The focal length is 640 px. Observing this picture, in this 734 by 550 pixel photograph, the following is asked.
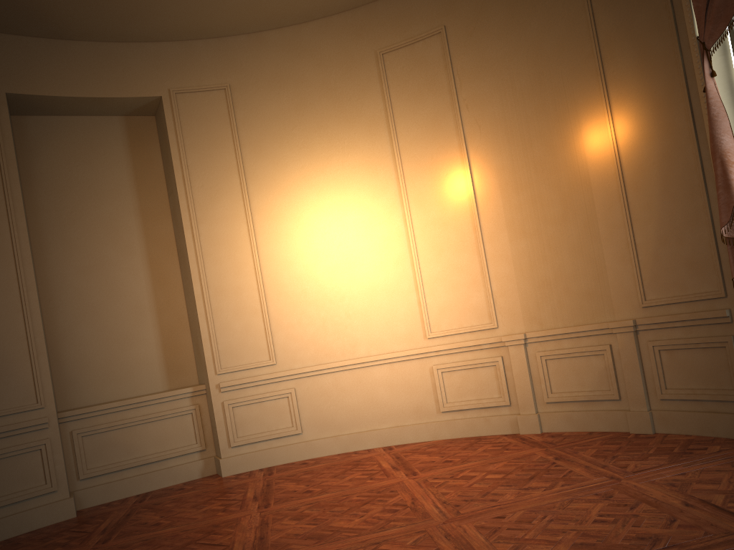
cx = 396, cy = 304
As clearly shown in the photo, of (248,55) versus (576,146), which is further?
(248,55)

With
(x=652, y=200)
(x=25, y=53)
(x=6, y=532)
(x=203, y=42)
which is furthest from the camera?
(x=203, y=42)

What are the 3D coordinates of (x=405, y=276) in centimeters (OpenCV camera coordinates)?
(9, -27, 612)

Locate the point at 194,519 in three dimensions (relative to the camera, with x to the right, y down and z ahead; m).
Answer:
(-1.48, 1.58, 4.67)

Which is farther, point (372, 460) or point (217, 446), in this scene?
point (217, 446)

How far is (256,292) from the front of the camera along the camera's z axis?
6.25 meters

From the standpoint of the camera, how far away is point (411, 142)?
606 cm

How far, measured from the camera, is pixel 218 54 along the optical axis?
631 centimetres

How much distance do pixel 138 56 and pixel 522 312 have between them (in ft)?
14.4

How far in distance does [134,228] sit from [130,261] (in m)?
0.34

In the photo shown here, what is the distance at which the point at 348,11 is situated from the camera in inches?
245

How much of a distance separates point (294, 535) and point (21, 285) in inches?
132

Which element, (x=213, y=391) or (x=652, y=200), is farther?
(x=213, y=391)

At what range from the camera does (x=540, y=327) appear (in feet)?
18.2

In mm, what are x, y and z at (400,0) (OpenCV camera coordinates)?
(38, -2889, 6035)

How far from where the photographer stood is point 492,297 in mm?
5759

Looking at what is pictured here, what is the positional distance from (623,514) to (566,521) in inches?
11.4

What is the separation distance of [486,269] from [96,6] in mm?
4058

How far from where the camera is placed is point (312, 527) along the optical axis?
13.1 feet

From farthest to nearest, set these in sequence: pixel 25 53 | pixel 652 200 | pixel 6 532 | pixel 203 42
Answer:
pixel 203 42, pixel 25 53, pixel 6 532, pixel 652 200

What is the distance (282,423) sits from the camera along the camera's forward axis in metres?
6.22

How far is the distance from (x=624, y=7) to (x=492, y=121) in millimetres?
1394

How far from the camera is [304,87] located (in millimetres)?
6311
